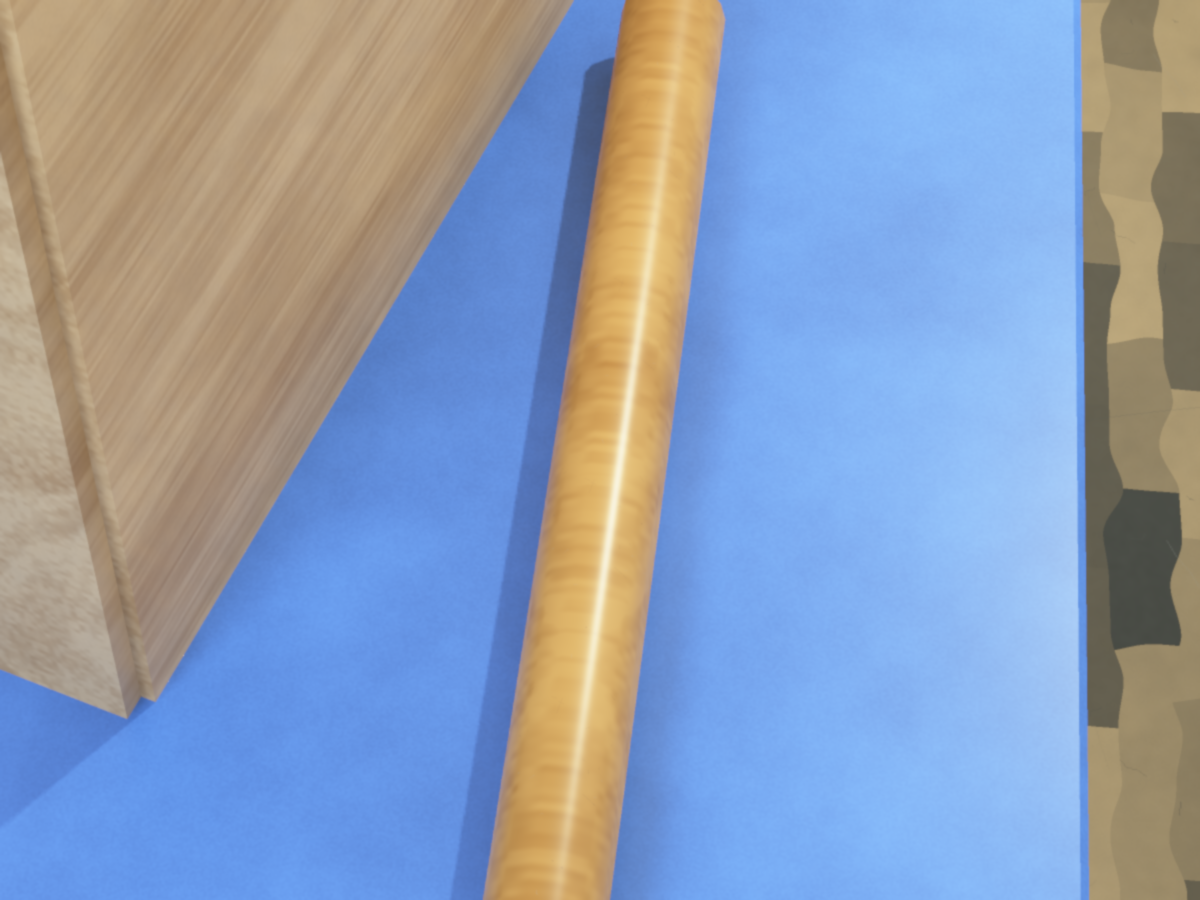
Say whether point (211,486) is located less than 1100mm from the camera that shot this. Yes.
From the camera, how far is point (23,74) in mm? 525
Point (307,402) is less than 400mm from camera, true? No.
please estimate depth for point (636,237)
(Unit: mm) 726
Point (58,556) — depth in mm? 638
